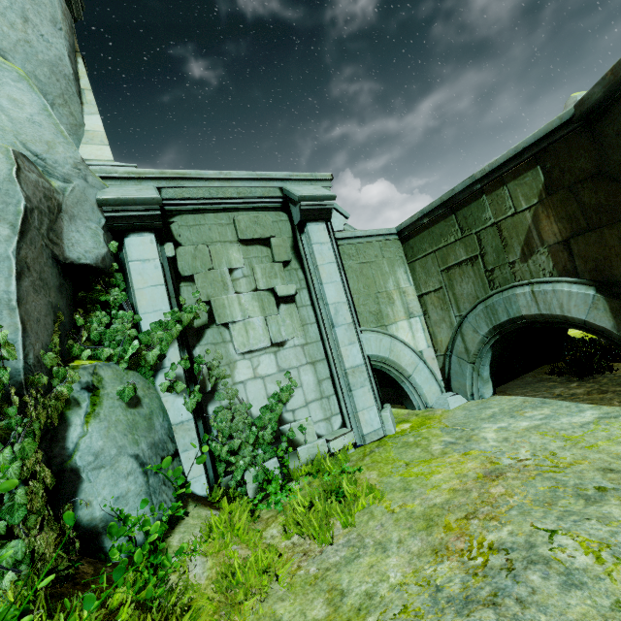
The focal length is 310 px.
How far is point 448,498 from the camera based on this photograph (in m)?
3.89

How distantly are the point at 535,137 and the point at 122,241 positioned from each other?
7.31 meters

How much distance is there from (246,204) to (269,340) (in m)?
2.96

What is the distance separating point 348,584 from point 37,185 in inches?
224

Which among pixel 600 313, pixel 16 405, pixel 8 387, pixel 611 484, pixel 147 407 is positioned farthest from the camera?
pixel 600 313

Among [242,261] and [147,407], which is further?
[242,261]

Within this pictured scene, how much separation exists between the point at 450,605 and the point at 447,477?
7.17ft

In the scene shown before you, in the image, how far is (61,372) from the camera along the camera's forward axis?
12.2 feet

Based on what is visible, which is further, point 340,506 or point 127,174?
point 127,174

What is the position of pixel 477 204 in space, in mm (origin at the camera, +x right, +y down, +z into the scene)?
(3573, -2268, 6629)

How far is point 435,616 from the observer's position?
2334 millimetres

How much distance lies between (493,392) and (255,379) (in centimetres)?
573

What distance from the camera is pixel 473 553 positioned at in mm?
2893

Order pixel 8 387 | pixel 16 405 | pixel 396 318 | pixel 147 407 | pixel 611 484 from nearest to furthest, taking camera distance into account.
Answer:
pixel 16 405 < pixel 8 387 < pixel 611 484 < pixel 147 407 < pixel 396 318

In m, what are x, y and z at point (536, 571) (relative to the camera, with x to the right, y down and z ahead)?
(1.73, 1.99, 2.38)

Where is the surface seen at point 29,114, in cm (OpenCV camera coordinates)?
(-408, -284, 451)

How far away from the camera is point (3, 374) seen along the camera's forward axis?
9.08 feet

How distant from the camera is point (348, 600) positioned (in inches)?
114

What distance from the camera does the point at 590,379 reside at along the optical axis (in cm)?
679

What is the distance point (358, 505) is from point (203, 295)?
4304mm

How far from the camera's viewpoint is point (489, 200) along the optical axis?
6398mm

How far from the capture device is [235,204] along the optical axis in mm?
6543

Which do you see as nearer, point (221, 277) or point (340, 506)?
point (340, 506)
